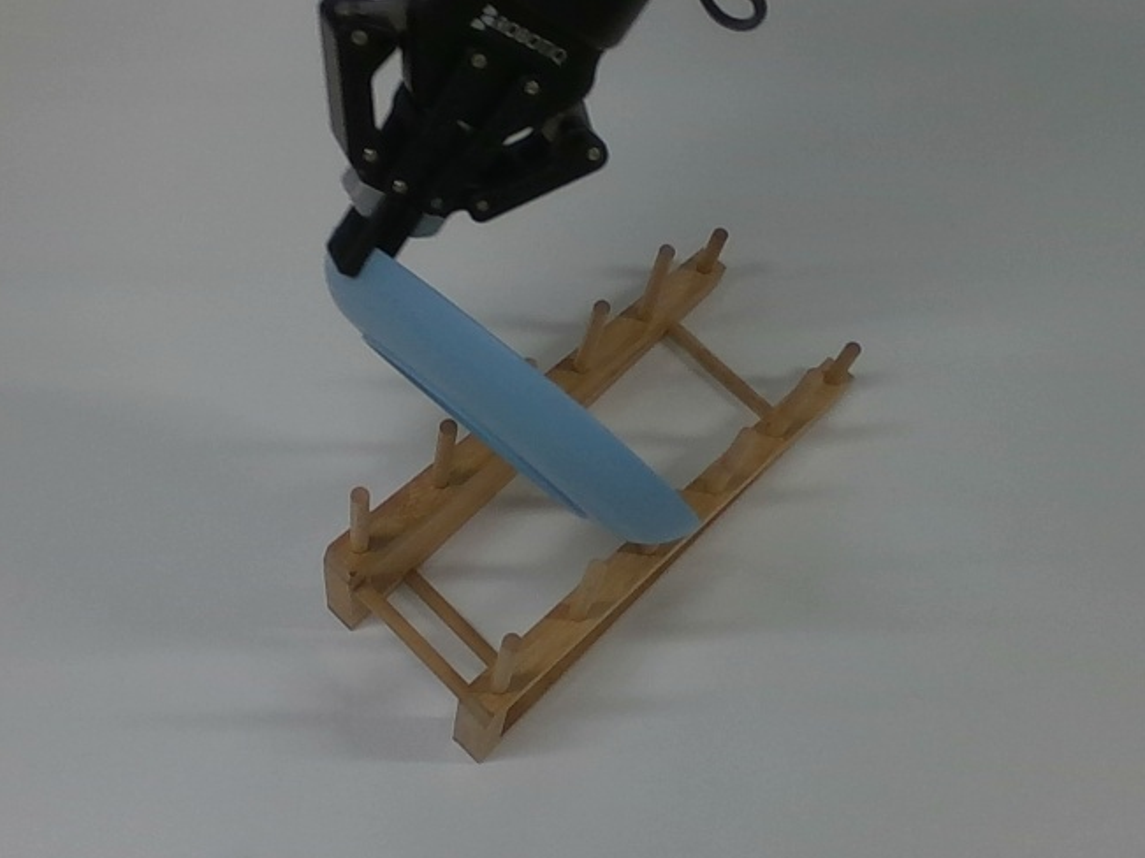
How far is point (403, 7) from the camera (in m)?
0.549
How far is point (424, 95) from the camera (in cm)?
56.4
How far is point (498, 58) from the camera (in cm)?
56.4
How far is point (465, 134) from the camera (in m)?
0.589
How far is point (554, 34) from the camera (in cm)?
56.6
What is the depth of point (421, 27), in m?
0.549
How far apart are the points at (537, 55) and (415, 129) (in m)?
0.051
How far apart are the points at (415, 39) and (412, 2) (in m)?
0.013
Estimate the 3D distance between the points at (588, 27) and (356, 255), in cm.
12.5
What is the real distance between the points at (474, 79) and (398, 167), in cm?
4.5
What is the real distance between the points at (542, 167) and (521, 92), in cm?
4.0
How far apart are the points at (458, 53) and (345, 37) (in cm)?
4.3
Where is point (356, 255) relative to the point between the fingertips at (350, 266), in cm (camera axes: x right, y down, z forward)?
0.3, -0.3, -1.5
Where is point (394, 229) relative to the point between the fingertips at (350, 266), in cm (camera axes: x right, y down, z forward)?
1.7, -1.3, -1.7
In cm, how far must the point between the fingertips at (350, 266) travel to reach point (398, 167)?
5.1
